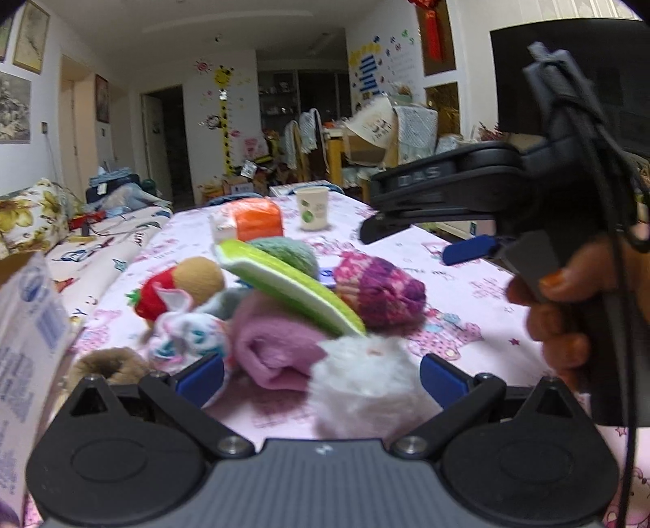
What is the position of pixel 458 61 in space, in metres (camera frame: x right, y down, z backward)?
(0.744, -1.231, -1.212)

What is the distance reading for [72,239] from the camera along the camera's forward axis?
0.92m

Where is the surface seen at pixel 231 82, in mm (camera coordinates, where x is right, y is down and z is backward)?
(-1039, -2292, -2759)

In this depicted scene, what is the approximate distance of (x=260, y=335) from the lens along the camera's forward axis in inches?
5.87

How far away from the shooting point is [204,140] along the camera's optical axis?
2.96 metres

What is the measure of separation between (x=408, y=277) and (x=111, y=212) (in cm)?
156.4

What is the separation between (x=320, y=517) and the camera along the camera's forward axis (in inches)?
1.58

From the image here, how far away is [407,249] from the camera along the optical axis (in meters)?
0.38

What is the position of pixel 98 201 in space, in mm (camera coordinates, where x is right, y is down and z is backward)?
(-1189, -445, -1241)

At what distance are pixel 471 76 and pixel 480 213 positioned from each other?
167.5 centimetres

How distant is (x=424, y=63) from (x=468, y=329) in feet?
6.53

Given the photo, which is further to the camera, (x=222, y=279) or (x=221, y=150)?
(x=221, y=150)

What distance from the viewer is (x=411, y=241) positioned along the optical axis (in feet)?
1.32

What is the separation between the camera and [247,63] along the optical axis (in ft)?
8.93

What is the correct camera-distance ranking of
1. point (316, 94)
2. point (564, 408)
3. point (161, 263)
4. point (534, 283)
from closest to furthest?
1. point (564, 408)
2. point (534, 283)
3. point (161, 263)
4. point (316, 94)

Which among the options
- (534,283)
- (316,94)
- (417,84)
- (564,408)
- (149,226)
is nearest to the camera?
(564,408)

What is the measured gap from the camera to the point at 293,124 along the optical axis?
2.00m

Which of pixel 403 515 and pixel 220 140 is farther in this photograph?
pixel 220 140

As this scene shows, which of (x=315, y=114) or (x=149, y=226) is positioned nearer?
(x=149, y=226)

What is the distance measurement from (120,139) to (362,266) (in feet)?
11.08

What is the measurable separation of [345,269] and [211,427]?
0.16 metres

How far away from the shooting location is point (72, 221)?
1085mm

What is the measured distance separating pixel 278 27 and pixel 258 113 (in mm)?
1087
